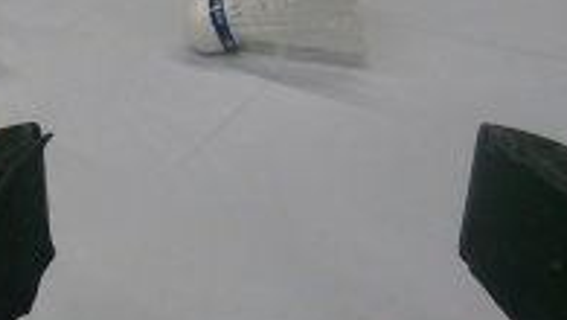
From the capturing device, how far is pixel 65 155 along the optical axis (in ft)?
0.76

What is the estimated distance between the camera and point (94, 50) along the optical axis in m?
0.29

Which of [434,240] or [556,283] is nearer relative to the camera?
[556,283]

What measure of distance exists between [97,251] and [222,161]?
0.06 metres

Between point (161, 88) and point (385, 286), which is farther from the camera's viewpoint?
point (161, 88)

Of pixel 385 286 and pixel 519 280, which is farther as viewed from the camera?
pixel 385 286

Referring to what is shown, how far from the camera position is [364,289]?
0.601ft

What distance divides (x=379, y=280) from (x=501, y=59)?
0.14m

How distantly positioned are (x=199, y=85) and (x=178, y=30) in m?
0.05

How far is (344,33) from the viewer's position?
26.6 cm

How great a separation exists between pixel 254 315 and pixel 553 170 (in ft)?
0.35

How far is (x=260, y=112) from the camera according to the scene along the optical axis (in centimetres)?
25.2

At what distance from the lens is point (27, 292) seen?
87 millimetres

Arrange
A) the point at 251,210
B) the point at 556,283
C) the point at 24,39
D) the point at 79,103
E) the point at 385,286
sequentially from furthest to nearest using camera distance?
the point at 24,39 → the point at 79,103 → the point at 251,210 → the point at 385,286 → the point at 556,283

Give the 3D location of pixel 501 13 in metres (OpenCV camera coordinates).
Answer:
(0.102, -0.070, 0.314)

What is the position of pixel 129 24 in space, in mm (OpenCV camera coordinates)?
(-79, -69, 314)

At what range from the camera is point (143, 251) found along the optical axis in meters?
0.19

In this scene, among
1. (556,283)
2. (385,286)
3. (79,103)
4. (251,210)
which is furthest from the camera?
(79,103)

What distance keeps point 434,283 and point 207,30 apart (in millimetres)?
148

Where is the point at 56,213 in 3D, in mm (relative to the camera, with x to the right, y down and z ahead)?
(-77, 18, 207)

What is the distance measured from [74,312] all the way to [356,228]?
0.292ft

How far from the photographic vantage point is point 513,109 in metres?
0.25

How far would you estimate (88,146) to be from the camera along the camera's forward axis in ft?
0.77
